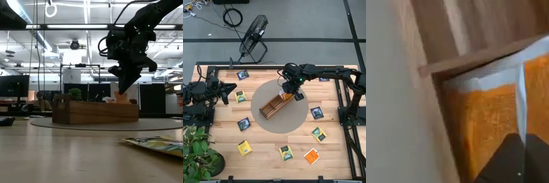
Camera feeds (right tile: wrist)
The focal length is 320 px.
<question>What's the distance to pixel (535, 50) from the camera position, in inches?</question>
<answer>About 5.2 in</answer>
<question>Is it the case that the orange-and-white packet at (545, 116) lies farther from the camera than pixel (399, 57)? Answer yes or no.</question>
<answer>No</answer>
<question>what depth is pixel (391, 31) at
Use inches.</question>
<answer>About 7.6 in</answer>
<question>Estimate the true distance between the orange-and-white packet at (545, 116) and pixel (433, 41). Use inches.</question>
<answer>About 3.2 in</answer>
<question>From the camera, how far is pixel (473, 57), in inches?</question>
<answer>About 5.5 in</answer>
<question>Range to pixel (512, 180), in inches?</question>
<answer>About 2.8 in</answer>
